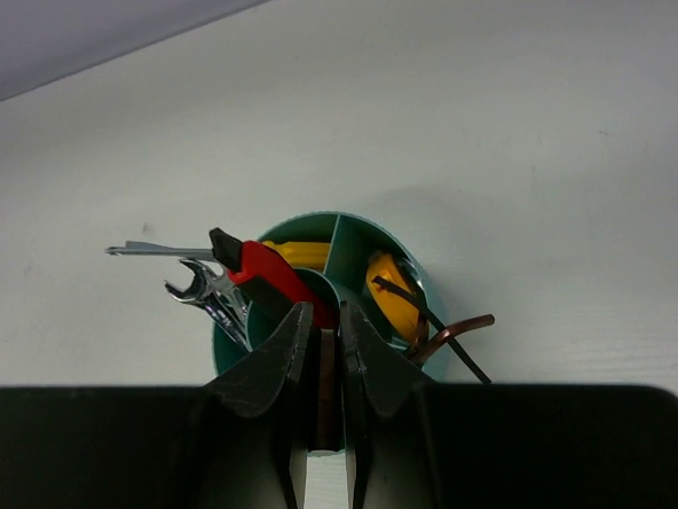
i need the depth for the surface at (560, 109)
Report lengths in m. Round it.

0.35 meters

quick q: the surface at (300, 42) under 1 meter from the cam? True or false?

true

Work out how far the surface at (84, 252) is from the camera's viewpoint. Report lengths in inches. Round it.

20 inches

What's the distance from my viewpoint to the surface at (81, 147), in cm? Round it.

57 centimeters

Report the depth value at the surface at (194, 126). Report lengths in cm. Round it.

50 centimeters

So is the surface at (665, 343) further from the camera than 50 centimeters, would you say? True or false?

false

